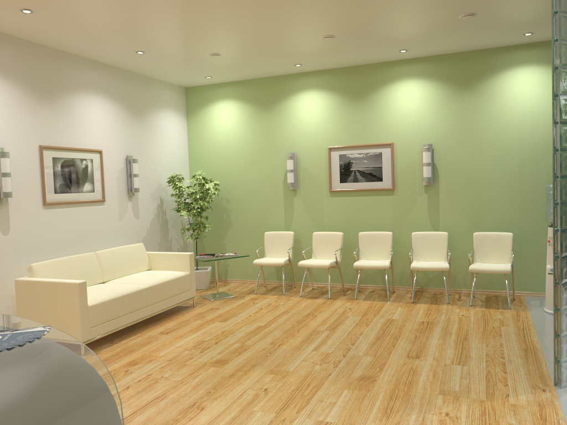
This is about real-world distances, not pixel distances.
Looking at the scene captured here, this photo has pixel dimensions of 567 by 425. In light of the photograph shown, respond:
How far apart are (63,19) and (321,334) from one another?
13.7ft

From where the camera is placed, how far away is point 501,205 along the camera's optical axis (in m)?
6.68

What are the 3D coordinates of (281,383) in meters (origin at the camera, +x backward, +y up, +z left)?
(-4.01, -1.40, 0.02)

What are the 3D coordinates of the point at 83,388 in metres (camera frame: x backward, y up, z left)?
(-1.21, -0.43, 0.49)

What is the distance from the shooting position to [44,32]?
5.29 metres

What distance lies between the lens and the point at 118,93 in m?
6.88

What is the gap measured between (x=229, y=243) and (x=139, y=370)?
4.02 meters

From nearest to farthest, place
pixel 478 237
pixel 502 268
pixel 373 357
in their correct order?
pixel 373 357
pixel 502 268
pixel 478 237

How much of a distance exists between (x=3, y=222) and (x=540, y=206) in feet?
21.4

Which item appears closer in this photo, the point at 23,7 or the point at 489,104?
the point at 23,7

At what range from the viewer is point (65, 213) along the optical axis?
5.99 meters

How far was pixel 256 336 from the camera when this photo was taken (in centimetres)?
530

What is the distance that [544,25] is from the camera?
18.6 ft

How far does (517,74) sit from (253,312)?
15.4 feet

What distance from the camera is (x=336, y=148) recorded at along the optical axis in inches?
295

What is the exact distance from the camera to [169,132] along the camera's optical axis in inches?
315

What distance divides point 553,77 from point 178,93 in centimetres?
603

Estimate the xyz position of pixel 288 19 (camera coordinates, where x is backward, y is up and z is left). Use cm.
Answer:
(-514, 203, -6)

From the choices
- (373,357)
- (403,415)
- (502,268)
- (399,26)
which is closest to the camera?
(403,415)

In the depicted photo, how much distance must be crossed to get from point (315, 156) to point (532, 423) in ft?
16.7

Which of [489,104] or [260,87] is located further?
[260,87]

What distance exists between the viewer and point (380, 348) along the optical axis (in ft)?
15.6

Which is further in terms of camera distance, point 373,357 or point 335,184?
point 335,184
